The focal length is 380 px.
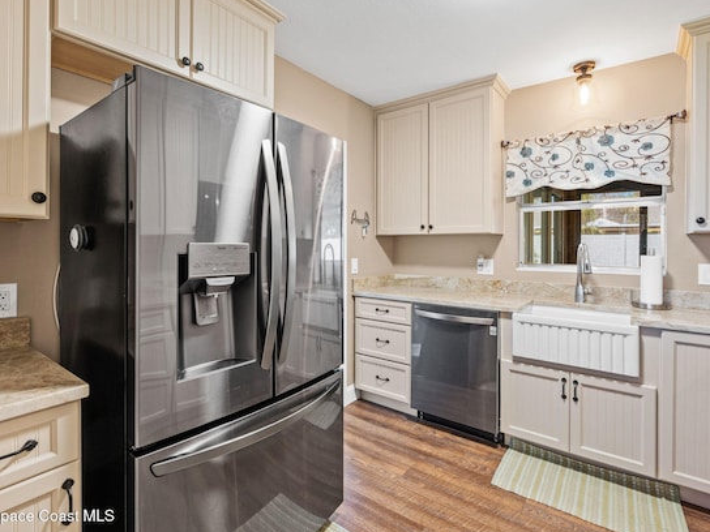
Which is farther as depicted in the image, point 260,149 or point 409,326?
point 409,326

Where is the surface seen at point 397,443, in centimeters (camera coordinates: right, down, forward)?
(28, 116, 250)

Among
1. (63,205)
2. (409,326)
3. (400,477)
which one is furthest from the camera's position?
(409,326)

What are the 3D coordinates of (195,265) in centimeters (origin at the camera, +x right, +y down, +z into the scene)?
(-47, 0, 113)

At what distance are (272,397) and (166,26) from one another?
1.51m

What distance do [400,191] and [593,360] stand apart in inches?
73.5

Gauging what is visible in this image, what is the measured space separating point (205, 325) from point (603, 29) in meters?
2.55

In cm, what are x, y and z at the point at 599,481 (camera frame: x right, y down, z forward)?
(133, 118, 209)

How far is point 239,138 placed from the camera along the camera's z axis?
1.24 meters

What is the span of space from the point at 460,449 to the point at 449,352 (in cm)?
60

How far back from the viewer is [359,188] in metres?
3.20

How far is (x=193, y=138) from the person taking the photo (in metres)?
1.13

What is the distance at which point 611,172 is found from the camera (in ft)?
8.25

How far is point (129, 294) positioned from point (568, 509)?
2.15 metres

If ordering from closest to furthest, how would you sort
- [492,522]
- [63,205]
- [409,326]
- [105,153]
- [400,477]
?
1. [105,153]
2. [63,205]
3. [492,522]
4. [400,477]
5. [409,326]

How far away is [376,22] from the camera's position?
2066mm

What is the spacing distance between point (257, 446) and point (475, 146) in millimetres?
2470

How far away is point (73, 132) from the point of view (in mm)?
1329

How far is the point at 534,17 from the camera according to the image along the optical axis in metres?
2.00

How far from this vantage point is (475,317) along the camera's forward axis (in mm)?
2466

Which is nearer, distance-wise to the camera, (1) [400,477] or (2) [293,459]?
(2) [293,459]

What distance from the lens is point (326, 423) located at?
5.42 ft

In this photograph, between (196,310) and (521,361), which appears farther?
(521,361)
